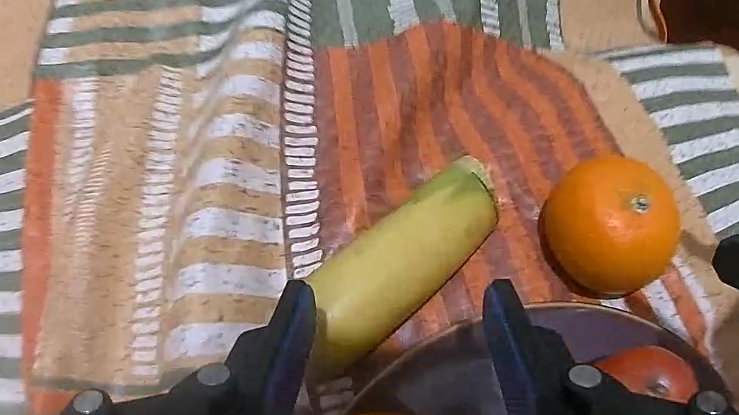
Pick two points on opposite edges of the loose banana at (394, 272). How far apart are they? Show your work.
True size ≈ 3.8 cm
Edges: (362, 232), (422, 306)
Size in the image = sqrt((422 - 362)^2 + (306 - 232)^2) = 95 px
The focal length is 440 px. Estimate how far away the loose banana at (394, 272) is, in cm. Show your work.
Depth = focal length * true size / size in the image = 440 * 3.8 / 95 = 17.6 cm
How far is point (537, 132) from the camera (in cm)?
22.9
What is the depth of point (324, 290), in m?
0.155
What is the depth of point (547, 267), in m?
0.191
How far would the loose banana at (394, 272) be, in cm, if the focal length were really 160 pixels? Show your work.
Depth = focal length * true size / size in the image = 160 * 3.8 / 95 = 6.4 cm
